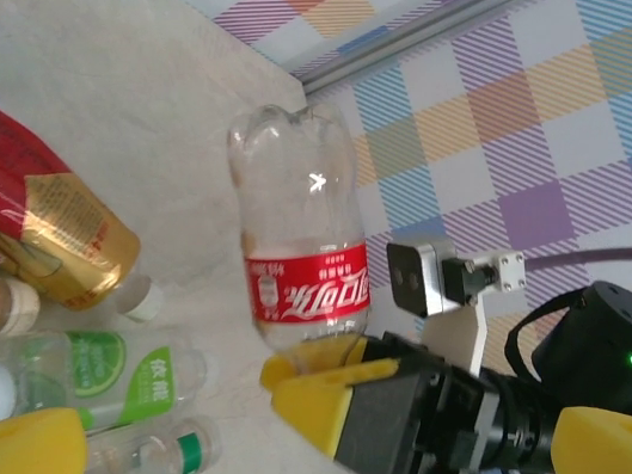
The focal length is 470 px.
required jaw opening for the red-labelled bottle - 0.057 m
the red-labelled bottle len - 0.106 m
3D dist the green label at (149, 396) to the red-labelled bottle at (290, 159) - 0.178 m
